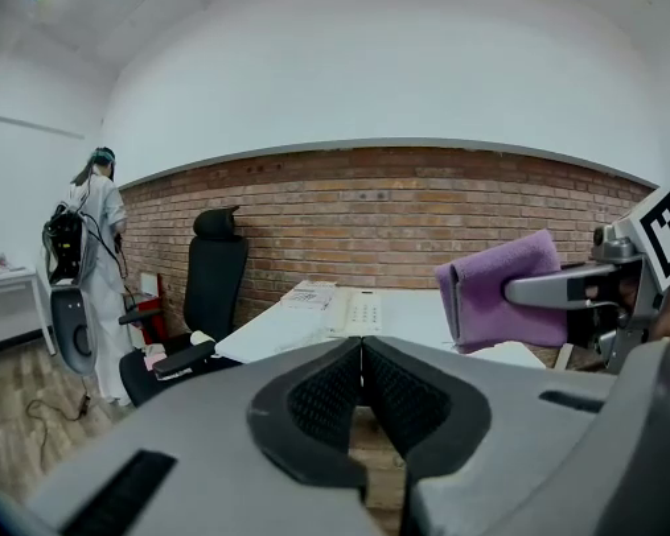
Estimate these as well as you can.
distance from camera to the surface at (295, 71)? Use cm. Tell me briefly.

Looking through the camera, the surface at (295, 71) is about 71.4 centimetres away.

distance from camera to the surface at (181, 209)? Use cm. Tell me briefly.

Looking through the camera, the surface at (181, 209) is about 120.8 centimetres away.

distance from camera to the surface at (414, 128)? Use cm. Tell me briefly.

Looking through the camera, the surface at (414, 128) is about 65.8 centimetres away.

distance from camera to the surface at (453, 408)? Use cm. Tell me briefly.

Looking through the camera, the surface at (453, 408) is about 4.6 centimetres away.

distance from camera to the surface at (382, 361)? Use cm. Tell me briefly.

Looking through the camera, the surface at (382, 361) is about 9.3 centimetres away.

